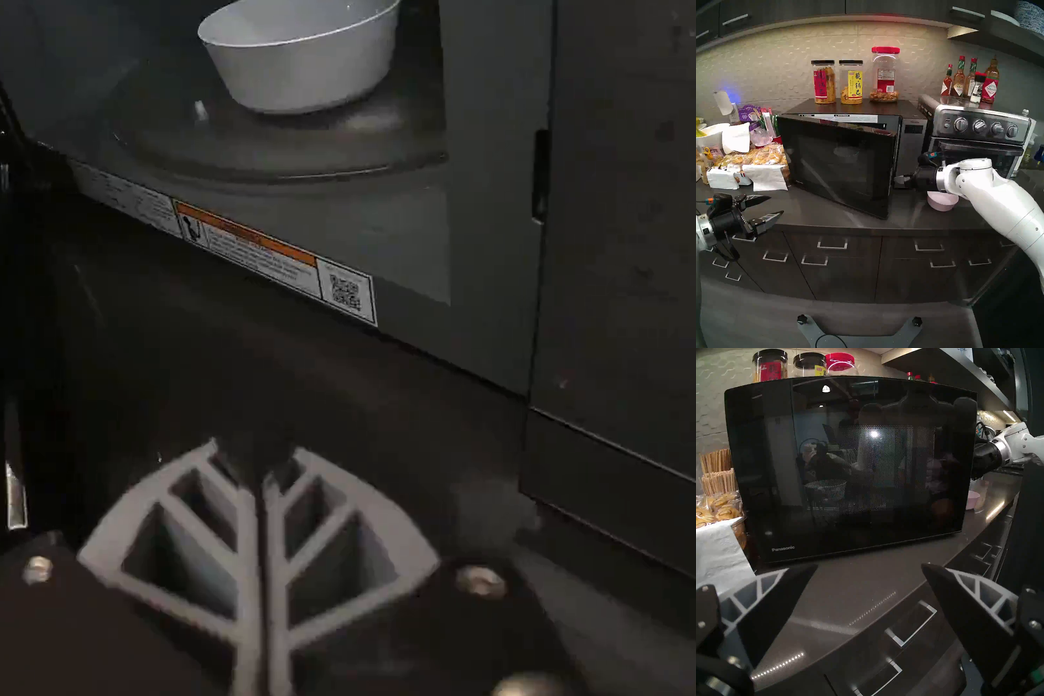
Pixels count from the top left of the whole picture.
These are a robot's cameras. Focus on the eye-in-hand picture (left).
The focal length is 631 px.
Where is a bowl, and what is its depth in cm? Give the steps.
Pixel: (301, 44)
Edge pixels: (215, 66), (396, 28)
Size in the image = √((396 − 215)² + (66 − 28)²) = 185 px
True size ≈ 10.0 cm
Depth = focal length × true size / size in the image = 631 × 10.0 / 185 = 34.1 cm
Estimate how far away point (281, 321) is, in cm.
31.0
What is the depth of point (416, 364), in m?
0.270
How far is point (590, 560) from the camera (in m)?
0.190
